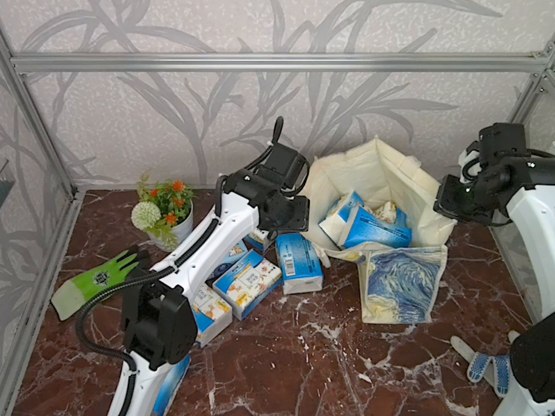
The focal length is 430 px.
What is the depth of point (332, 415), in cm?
83.8
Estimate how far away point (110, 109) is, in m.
1.07
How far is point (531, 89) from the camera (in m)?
1.00
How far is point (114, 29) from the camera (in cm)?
92.0
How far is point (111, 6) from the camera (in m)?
0.89
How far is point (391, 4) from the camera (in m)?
0.89
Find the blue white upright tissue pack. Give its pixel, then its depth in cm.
(299, 261), 97.4 cm
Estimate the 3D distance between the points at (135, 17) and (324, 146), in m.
0.56
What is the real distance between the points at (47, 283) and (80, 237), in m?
0.14
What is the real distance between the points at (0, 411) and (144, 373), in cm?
47.9
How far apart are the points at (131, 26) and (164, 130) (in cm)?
27.4
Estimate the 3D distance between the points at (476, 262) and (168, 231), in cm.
75.7
